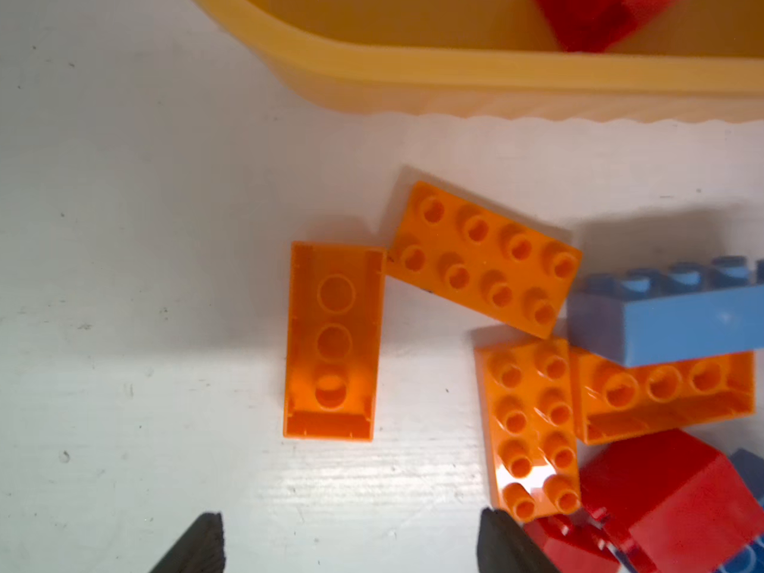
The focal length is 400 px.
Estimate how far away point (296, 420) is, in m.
0.141
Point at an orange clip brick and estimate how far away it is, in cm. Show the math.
Position in the image: (464, 253)
Opposite edges: (400, 226), (567, 295)
Apparent size = √((567 - 400)² + (295 - 226)²) = 181 px
Physical size ≈ 6.3 cm
Depth = focal length · physical size / apparent size = 400 · 6.3 / 181 = 13.9 cm
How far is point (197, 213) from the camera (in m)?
0.141
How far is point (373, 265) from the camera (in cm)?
13.6
